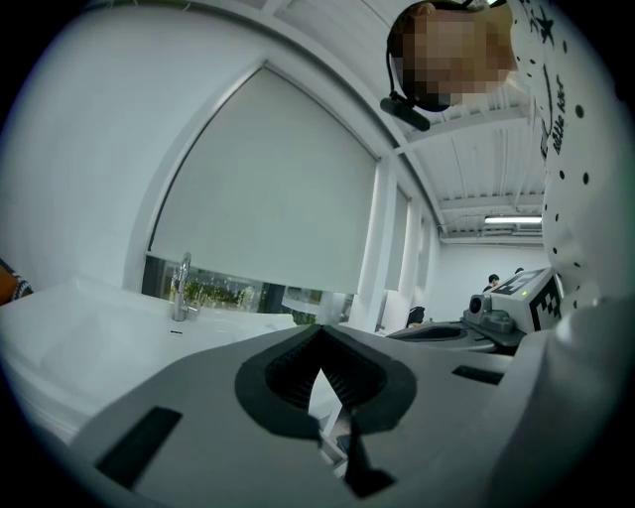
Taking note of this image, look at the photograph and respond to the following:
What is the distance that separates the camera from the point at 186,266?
1.082 ft

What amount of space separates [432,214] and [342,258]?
8.990 ft

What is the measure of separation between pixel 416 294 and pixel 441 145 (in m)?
2.495

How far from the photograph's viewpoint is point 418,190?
206.6cm

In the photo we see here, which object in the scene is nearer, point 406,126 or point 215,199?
point 215,199

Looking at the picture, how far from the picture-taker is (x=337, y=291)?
3.980 feet

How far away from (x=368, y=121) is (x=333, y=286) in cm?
165.3

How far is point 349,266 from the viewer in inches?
50.99

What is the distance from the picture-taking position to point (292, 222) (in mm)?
925

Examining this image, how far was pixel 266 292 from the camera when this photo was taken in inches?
39.86

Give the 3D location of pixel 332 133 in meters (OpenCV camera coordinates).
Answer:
(0.122, -1.057, 1.130)

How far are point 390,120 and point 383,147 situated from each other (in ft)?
1.050

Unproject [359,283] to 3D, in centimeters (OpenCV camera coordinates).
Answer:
(39.1, 30.4, 140.4)

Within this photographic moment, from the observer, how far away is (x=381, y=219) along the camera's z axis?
1.438 metres

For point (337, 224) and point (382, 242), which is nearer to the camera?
point (337, 224)

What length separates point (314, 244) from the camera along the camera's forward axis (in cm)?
103.9

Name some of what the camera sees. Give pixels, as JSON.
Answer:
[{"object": "basin", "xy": [89, 323]}]

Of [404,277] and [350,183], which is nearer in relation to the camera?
[350,183]
